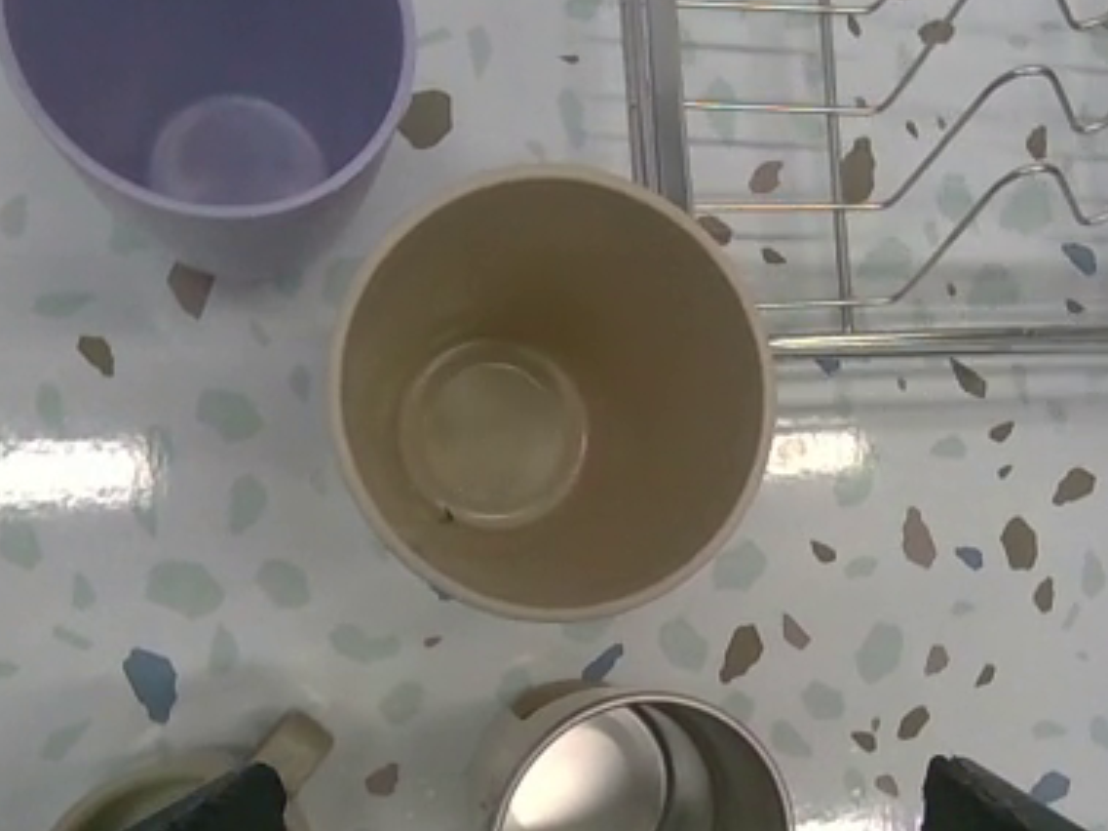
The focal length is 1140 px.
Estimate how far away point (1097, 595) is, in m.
0.41
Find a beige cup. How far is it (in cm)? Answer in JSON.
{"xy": [548, 352], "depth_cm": 32.6}
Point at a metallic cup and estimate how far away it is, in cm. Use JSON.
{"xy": [638, 811], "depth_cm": 35.8}
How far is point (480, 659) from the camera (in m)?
0.34
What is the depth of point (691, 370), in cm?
25.9
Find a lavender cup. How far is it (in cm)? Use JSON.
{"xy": [203, 36], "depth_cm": 28.5}
